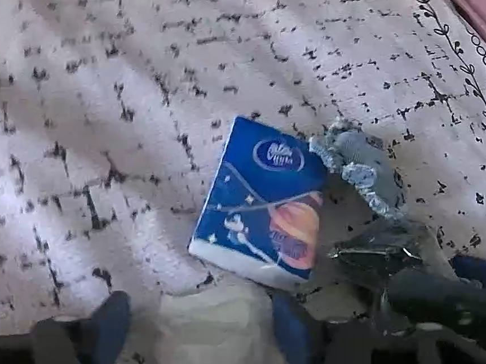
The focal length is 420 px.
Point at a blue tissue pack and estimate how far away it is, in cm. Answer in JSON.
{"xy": [257, 227], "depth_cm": 17.3}
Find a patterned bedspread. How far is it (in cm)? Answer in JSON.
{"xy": [0, 100], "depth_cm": 19.8}
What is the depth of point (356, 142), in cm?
21.1
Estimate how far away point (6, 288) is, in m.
0.160
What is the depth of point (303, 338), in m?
0.102
